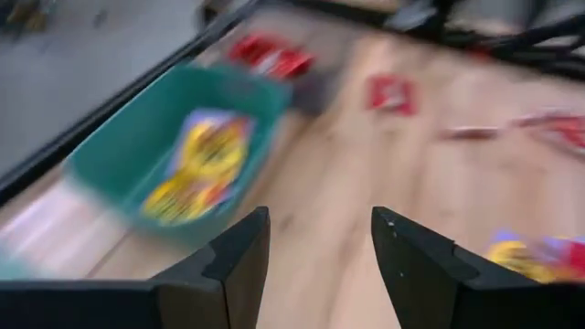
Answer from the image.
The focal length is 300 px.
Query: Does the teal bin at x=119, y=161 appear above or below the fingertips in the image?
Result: above
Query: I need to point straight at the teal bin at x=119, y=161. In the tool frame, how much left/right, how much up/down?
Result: left by 0.195 m; down by 0.044 m
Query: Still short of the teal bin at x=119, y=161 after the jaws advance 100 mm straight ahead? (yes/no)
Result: yes
